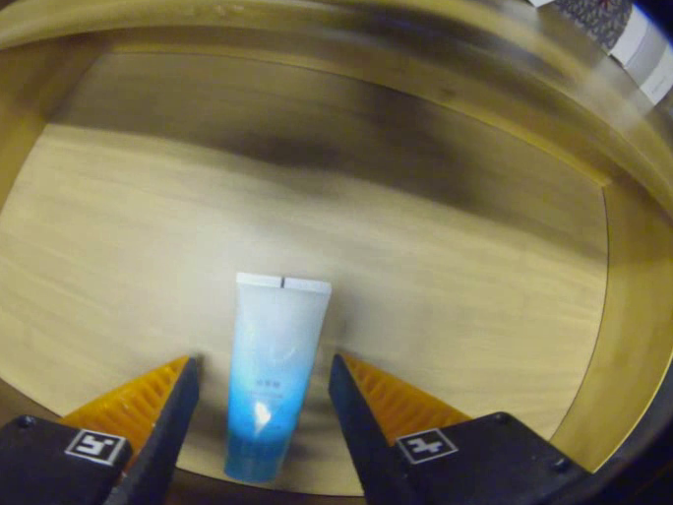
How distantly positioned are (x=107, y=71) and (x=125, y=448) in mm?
288

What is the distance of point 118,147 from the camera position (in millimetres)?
157

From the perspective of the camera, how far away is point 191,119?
0.170m

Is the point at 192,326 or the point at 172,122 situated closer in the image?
the point at 192,326

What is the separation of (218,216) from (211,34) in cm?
15.8

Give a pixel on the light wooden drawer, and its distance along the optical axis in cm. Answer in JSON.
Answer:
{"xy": [102, 243], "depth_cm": 14.4}

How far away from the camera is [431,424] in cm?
9.0

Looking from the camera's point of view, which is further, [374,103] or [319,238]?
[374,103]

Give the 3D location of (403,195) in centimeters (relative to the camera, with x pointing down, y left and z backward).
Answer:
(-3.9, -4.2, -18.7)

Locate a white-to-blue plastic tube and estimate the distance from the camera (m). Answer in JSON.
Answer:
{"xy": [270, 375], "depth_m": 0.118}

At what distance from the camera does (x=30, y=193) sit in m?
0.135

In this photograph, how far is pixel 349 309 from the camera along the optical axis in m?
0.166

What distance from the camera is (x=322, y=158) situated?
0.596ft

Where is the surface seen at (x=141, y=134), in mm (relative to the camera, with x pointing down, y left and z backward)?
(-88, 122, -162)

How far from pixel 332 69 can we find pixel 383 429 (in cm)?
24.2

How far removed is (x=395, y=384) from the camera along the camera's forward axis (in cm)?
12.4

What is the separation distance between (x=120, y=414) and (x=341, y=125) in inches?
8.36

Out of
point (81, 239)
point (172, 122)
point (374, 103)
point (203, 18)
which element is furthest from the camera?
point (374, 103)

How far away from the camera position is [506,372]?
7.03 inches
